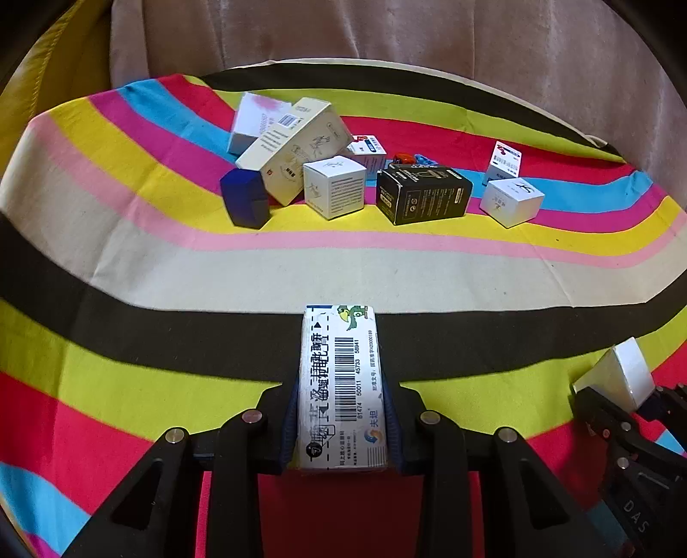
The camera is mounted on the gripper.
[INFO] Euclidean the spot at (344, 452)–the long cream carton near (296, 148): 21.8 centimetres
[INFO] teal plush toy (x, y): can't see any teal plush toy
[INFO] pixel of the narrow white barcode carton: (338, 386)
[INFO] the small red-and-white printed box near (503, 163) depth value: 25.3 centimetres
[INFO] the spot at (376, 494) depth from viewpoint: 8.9 centimetres
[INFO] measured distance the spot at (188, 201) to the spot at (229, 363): 16.1 centimetres
